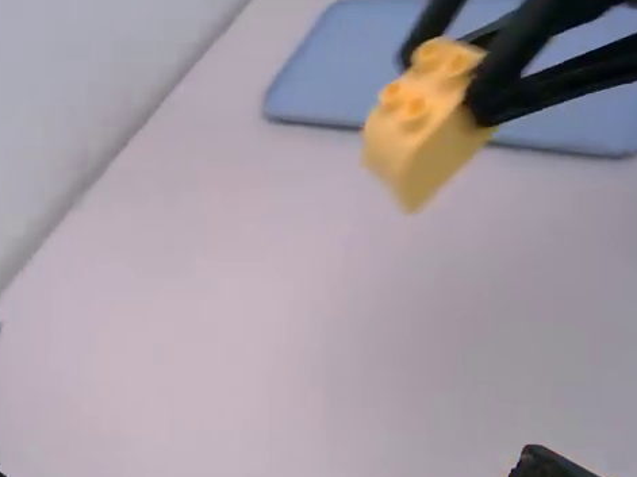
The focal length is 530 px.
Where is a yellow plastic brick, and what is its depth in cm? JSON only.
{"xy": [421, 135], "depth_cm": 15.2}
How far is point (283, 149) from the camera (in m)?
0.555
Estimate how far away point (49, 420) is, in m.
0.413
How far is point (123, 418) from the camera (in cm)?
39.9
